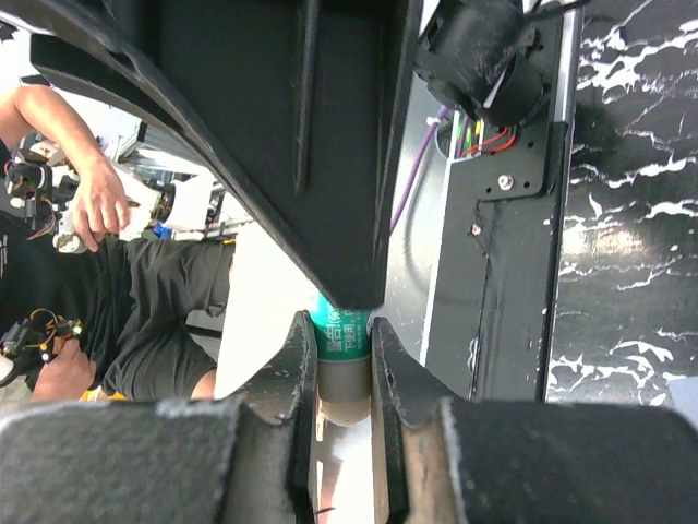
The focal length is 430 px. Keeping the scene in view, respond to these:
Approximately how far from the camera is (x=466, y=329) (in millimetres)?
421

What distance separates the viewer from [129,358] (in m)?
0.94

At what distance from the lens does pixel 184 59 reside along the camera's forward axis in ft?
0.32

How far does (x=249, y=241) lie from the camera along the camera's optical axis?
0.72m

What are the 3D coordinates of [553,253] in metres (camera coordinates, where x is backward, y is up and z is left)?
(-0.374, 0.011, -0.176)

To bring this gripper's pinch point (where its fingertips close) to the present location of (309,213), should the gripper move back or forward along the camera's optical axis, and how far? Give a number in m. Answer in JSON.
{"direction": "back", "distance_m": 0.040}

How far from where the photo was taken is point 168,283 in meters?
0.93

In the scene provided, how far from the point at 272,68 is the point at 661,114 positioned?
1.167 feet

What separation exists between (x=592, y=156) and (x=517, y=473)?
40.2cm

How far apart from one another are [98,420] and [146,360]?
1.01 m

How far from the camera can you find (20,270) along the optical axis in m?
0.82

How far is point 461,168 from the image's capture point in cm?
46.4

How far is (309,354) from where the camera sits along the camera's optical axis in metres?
0.10

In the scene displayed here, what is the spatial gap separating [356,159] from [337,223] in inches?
0.67

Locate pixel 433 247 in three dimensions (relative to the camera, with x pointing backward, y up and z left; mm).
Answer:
(-474, 21, -89)

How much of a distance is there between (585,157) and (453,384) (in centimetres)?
24.0

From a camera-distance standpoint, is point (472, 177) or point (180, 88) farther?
point (472, 177)

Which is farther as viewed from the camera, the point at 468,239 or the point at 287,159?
the point at 468,239

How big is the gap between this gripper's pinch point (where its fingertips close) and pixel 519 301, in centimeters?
28.4

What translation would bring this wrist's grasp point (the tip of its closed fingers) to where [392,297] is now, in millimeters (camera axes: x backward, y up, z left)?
(-356, -17, -47)

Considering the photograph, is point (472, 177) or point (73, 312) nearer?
point (472, 177)

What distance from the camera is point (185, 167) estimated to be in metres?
2.06

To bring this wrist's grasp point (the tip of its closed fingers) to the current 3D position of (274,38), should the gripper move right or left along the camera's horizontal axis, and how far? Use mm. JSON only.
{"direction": "left", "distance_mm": 17}

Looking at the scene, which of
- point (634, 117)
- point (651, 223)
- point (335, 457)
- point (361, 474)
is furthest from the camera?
point (335, 457)

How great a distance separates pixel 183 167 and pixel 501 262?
77.03 inches

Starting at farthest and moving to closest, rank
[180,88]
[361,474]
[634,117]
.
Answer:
[361,474]
[634,117]
[180,88]

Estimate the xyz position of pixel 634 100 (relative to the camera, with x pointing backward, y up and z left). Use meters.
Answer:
(-0.349, 0.137, -0.232)
